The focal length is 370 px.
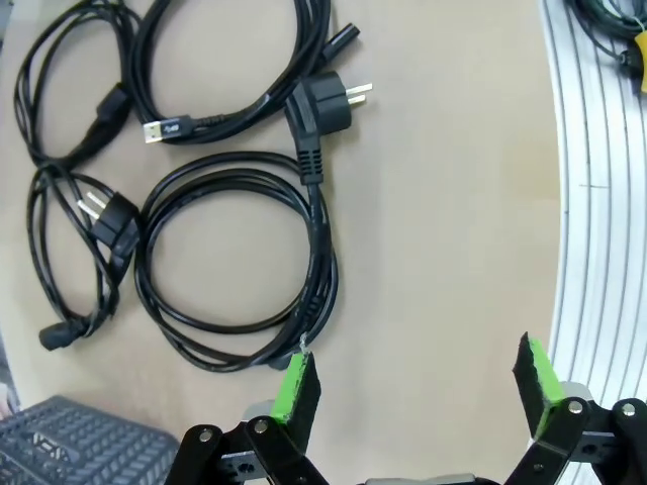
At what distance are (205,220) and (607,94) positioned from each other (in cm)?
44.6

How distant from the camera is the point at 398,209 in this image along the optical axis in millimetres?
231

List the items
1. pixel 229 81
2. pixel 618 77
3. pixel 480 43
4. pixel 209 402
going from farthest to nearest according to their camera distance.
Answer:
pixel 618 77 → pixel 209 402 → pixel 229 81 → pixel 480 43

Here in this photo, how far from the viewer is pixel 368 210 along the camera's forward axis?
23.4 centimetres

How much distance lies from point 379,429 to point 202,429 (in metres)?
0.191

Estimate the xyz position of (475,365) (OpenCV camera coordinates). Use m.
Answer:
(0.105, 0.081, 0.230)

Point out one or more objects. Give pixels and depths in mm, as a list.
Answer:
- white ribbed rail [586, 202]: 323 mm

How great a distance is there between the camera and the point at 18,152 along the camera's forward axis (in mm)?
294

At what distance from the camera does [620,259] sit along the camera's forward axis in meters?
0.323

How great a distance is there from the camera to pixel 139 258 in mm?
255

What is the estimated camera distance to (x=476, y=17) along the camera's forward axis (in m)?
0.208

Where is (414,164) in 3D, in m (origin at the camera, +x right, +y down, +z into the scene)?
(0.059, -0.054, 0.227)

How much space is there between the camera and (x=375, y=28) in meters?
0.222

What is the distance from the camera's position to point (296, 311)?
0.226 meters

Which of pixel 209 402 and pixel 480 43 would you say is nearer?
pixel 480 43

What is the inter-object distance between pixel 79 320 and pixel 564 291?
47.5 cm

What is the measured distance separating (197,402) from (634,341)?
0.494 m

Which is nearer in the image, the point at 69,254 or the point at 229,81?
the point at 229,81
